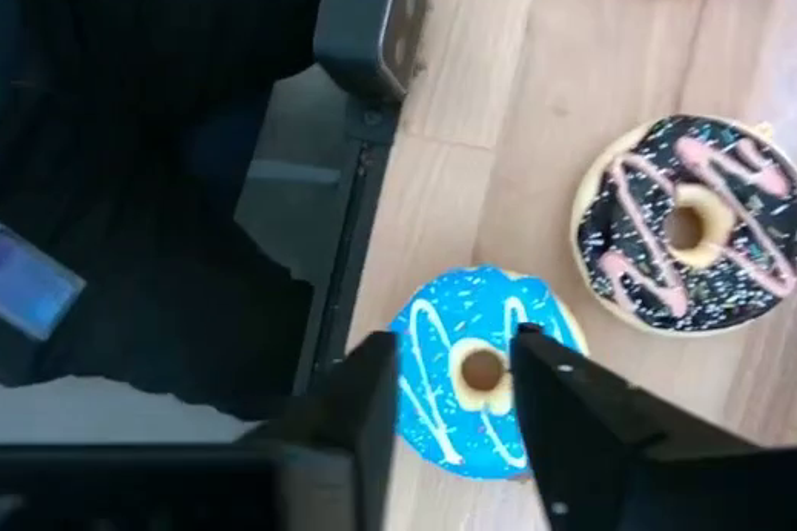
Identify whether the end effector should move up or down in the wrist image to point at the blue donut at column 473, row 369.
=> down
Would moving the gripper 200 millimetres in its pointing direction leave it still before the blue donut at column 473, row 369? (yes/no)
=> no
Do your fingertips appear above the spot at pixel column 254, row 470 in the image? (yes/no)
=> yes
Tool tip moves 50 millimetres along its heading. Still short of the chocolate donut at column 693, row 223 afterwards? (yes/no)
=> yes
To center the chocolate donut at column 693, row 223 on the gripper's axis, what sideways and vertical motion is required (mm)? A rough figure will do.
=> right by 99, up by 1
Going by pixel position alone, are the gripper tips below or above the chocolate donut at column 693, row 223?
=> below
